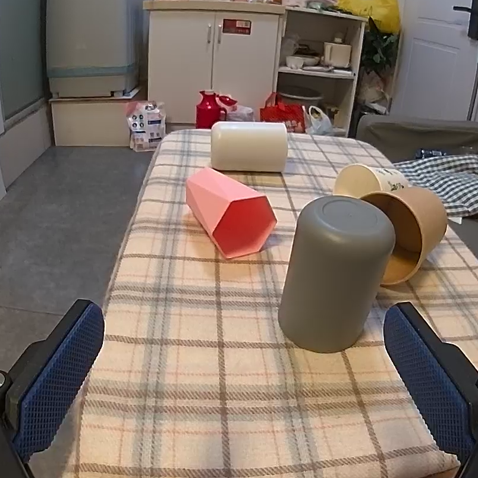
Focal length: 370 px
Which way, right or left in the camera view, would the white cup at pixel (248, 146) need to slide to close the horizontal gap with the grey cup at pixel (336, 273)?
right
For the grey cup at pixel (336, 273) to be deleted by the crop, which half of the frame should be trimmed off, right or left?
right
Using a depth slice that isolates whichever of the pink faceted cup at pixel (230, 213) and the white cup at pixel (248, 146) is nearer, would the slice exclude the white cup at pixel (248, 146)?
yes
